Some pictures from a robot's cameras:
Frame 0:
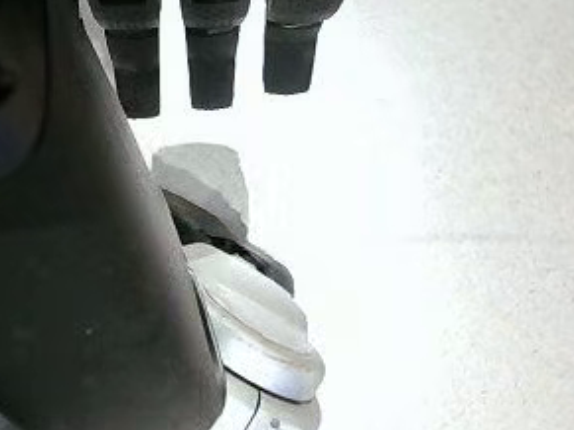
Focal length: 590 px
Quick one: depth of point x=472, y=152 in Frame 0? 632 mm.
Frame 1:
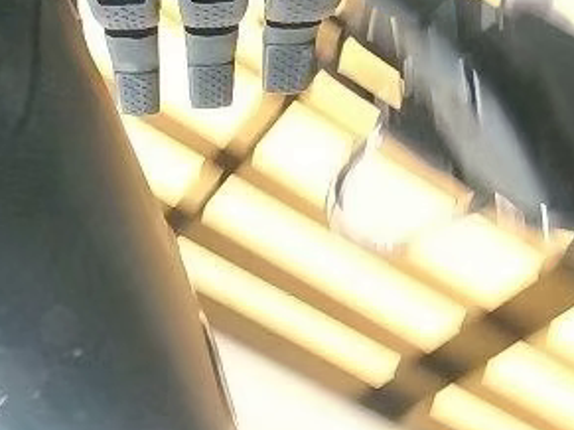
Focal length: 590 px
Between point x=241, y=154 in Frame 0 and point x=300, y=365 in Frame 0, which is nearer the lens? Point x=300, y=365 in Frame 0.
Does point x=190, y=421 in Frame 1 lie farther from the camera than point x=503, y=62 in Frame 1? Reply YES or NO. NO.
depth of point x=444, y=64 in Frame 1 242 mm.
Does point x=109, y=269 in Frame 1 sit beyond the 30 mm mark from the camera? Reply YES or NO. YES.
